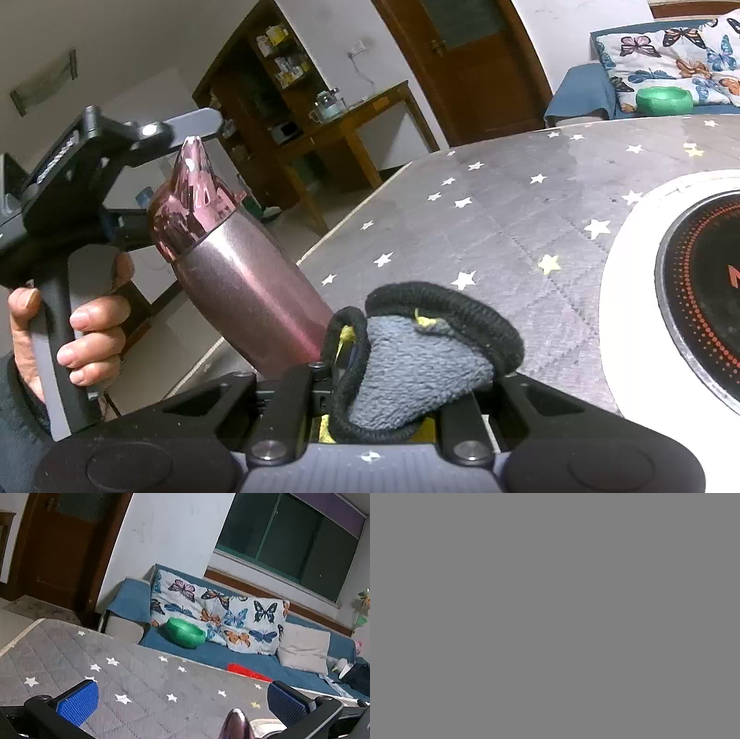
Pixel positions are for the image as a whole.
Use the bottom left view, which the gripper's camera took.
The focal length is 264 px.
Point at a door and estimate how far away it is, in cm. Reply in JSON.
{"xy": [90, 493], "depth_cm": 210.6}
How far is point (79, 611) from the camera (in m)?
2.408
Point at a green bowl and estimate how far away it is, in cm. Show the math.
Location: (185, 633)
Edge pixels: (164, 623), (202, 643)
Size in the image = √((202 - 164)² + (643 - 623)²) = 43 px
True size ≈ 27.0 cm
Depth = focal length × true size / size in the image = 264 × 27.0 / 43 = 165.8 cm
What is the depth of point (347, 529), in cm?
289.7
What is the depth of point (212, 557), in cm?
264.4
